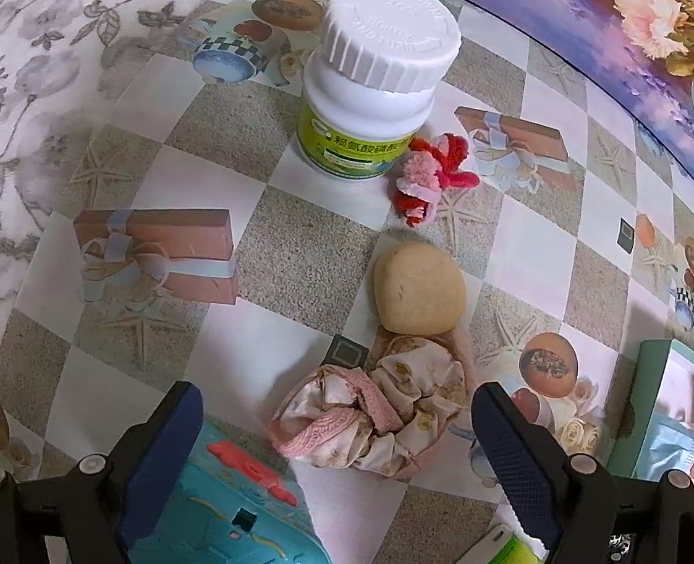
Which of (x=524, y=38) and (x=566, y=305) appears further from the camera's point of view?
(x=524, y=38)

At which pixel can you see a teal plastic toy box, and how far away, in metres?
[225, 558], 0.085 metres

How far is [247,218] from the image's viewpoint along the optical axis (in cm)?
18.9

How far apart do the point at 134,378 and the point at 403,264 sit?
0.147m

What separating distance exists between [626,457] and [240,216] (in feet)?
0.971

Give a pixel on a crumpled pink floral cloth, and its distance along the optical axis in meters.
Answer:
(379, 405), 0.166 meters

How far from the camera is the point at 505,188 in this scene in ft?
0.725

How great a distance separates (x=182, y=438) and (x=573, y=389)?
22.9 centimetres

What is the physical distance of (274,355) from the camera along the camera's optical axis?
0.180 metres

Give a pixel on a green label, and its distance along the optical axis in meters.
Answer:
[348,146], 0.155 meters

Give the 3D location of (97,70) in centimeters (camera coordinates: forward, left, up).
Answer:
(18.4, 16.6, 14.2)

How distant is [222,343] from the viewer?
0.177m

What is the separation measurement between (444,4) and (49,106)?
0.307 m

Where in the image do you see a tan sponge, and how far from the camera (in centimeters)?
(419,289), 18.3 centimeters

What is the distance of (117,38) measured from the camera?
7.47 inches

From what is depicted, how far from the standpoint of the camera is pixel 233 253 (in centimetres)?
18.5

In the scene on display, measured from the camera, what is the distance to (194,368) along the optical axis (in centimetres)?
17.2

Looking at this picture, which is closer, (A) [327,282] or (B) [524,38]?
(A) [327,282]

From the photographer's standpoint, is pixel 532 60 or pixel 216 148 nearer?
pixel 216 148

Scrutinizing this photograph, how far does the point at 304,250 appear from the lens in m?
0.192

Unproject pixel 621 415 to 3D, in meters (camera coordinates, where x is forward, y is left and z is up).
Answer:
(0.216, -0.206, -0.098)
